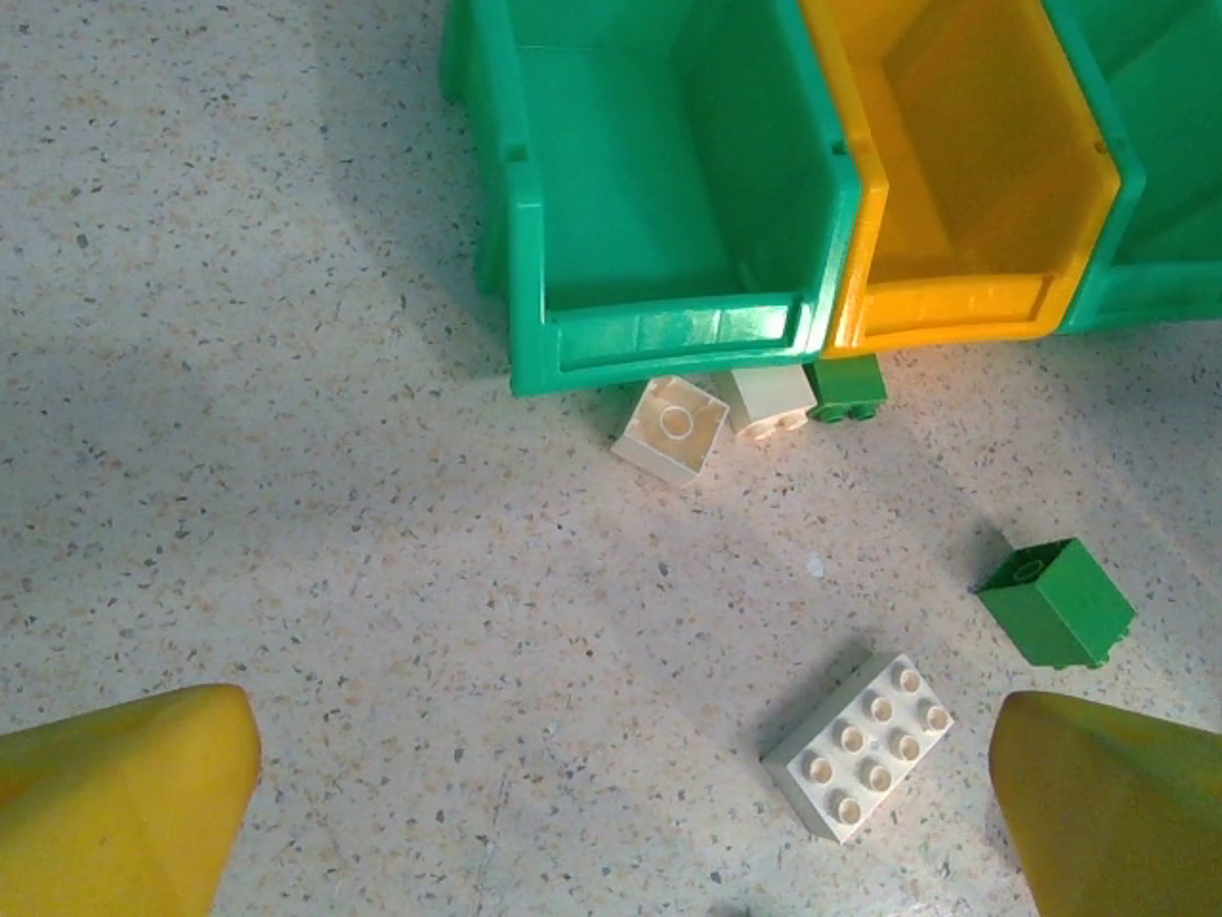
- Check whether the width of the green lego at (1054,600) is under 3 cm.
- Nope
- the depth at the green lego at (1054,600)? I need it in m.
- It's about 0.282 m away.
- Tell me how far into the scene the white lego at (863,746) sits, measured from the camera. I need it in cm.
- About 25.4 cm.
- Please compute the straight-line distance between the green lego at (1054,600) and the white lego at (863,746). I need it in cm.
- ~9.8 cm
